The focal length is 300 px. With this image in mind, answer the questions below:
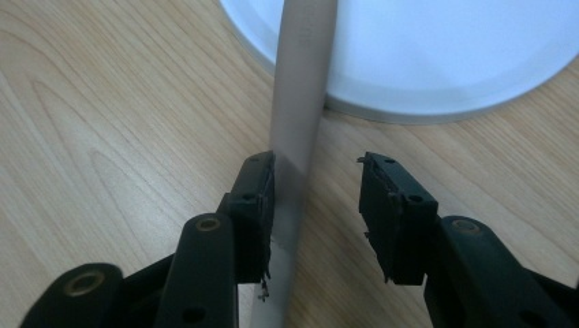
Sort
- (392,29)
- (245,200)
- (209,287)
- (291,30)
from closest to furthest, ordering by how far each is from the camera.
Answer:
(209,287) < (245,200) < (291,30) < (392,29)

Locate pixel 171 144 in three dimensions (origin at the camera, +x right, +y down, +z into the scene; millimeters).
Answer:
(-56, -9, 141)

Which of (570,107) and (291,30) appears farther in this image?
(570,107)

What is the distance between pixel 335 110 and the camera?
0.143m

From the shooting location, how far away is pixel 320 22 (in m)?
0.121

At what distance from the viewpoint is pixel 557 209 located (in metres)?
0.134

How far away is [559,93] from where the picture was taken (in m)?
0.145

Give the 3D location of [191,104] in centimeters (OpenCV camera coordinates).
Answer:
(-4.7, -2.9, 14.5)

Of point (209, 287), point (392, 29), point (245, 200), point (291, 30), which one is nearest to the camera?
point (209, 287)

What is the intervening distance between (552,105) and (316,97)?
0.120 metres

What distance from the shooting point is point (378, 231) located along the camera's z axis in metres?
0.085

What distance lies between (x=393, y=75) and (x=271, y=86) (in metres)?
0.058

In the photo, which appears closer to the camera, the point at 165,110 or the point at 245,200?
the point at 245,200

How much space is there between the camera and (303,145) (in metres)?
0.099

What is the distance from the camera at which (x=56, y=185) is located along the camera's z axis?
0.138m

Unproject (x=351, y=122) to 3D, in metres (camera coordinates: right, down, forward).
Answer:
(0.030, -0.020, 0.143)

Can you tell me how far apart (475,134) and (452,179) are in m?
0.026

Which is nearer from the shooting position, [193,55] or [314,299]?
[314,299]

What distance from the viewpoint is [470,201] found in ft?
0.444

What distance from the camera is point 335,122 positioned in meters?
0.143

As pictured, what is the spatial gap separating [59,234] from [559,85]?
0.248 meters

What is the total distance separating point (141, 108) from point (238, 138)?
0.166 feet

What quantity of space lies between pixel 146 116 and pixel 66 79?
0.154 ft
